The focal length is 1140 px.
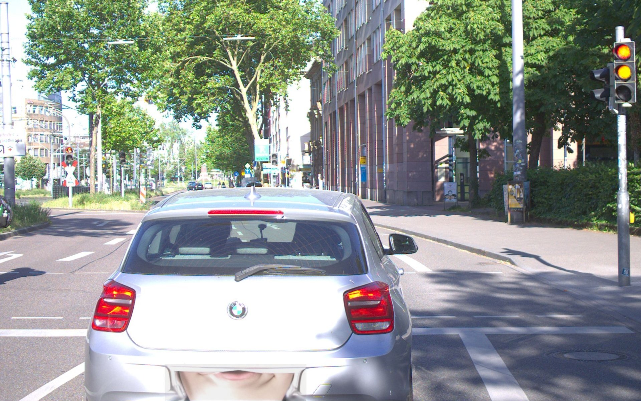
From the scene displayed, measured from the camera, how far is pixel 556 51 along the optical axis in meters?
36.5

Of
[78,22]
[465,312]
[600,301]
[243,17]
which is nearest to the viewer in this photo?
[465,312]

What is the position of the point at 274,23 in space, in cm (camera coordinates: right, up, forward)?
(-297, 1160, 7719)

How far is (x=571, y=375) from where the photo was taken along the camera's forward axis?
28.7 ft

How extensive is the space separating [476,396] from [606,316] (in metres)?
5.22

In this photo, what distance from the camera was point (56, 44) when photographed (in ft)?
192

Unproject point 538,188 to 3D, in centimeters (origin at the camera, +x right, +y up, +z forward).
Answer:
(660, 24, 3435)

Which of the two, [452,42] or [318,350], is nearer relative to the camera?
[318,350]

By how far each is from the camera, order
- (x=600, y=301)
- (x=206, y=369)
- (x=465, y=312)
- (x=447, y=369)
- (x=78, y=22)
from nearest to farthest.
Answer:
(x=206, y=369)
(x=447, y=369)
(x=465, y=312)
(x=600, y=301)
(x=78, y=22)

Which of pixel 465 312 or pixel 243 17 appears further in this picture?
pixel 243 17

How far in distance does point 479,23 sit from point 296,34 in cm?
4241

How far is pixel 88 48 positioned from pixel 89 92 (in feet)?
10.5

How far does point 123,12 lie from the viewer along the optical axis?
59908 millimetres

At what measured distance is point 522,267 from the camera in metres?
19.9

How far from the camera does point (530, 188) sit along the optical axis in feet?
112

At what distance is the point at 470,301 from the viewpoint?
14.1m

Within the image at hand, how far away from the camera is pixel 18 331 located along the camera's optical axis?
10.9 m

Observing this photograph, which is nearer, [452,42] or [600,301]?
[600,301]

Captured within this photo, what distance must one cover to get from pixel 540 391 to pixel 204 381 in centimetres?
329

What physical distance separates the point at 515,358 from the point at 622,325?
2746 millimetres

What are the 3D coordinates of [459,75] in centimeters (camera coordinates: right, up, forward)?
(445, 379, 3603)

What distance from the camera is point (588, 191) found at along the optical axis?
30.5 m

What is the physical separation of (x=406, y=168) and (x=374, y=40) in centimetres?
1728
